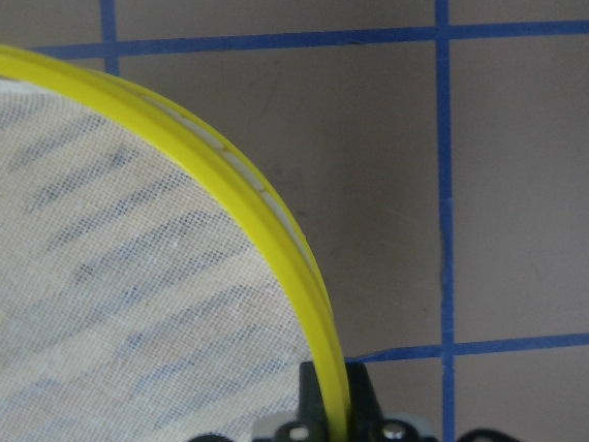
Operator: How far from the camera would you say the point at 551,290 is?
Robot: 36.8 centimeters.
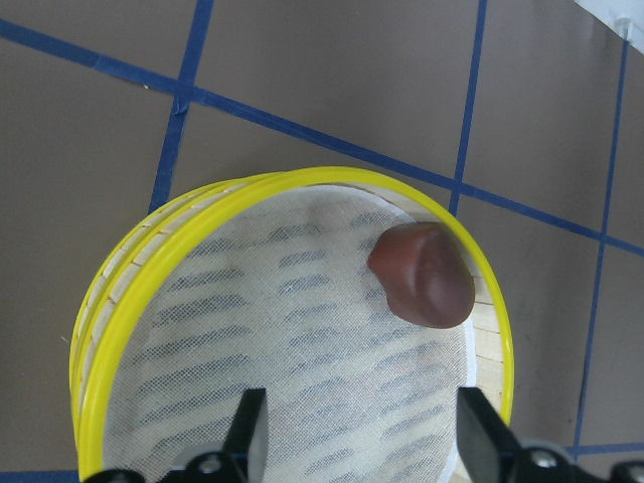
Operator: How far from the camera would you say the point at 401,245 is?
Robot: 24.1 centimeters.
